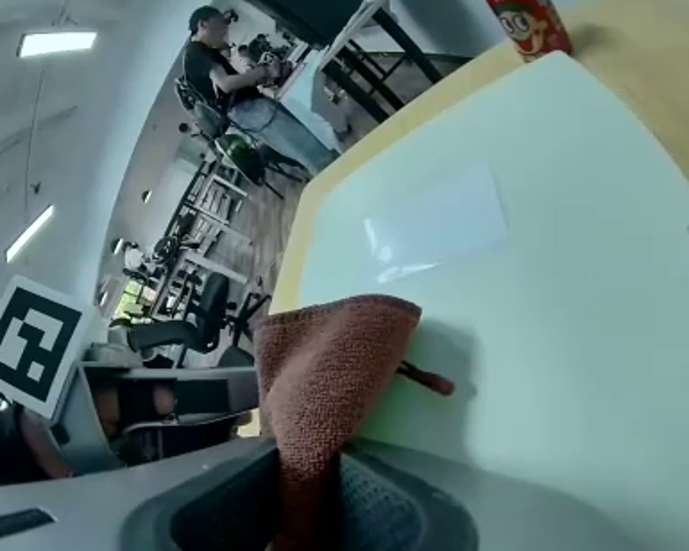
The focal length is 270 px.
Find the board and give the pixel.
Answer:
(541, 313)

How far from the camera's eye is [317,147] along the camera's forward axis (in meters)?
1.638

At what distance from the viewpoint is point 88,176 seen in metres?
3.387

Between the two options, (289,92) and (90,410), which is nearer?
(90,410)

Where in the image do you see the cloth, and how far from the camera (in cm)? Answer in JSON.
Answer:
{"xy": [335, 367], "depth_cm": 9.5}

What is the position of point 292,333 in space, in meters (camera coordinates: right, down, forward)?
(-0.021, 0.024, 0.109)

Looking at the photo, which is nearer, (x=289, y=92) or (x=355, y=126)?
(x=289, y=92)

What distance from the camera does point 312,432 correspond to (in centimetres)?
8.4

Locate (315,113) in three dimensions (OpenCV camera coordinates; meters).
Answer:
(-0.131, -0.849, 1.312)

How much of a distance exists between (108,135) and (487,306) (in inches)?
216.58

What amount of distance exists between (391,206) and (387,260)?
4.1 cm

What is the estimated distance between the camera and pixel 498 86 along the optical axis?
14.7cm

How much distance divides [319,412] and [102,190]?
229.13 inches

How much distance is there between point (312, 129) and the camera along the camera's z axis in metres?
1.544

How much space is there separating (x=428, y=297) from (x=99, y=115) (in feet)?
17.906

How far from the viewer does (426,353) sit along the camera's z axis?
119mm

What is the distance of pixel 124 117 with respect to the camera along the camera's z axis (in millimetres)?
3194

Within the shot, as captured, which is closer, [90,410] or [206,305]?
[90,410]

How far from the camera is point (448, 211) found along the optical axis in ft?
0.469
